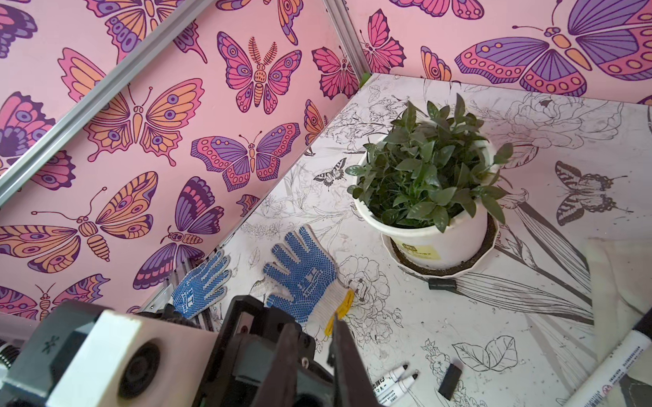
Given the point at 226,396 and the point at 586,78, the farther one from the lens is the point at 586,78.
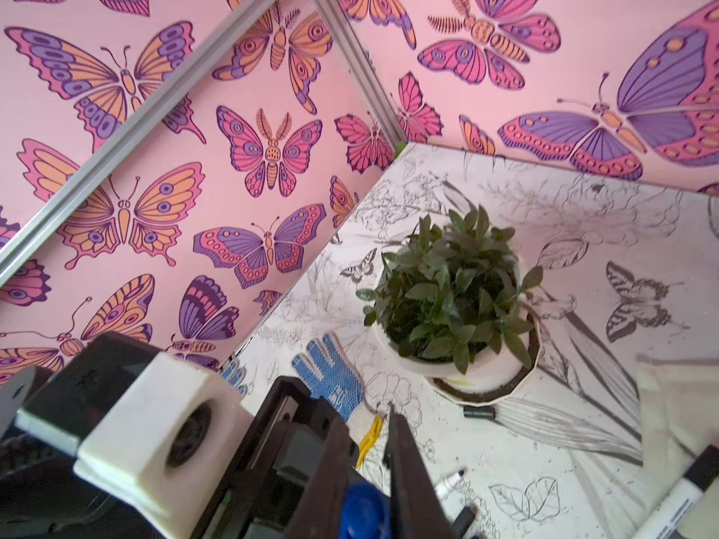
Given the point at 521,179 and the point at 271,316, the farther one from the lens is the point at 271,316.
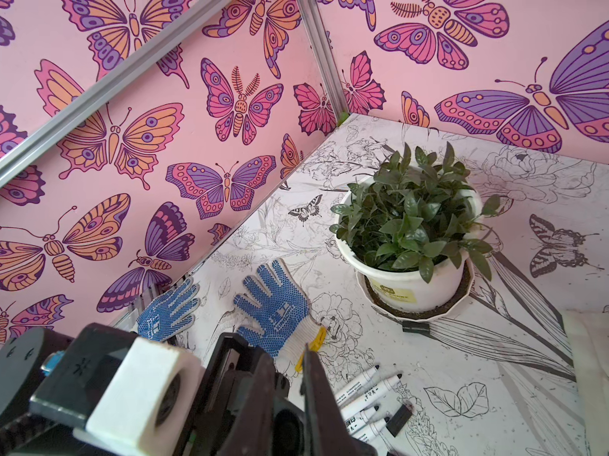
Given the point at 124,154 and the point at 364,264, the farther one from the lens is the point at 124,154.
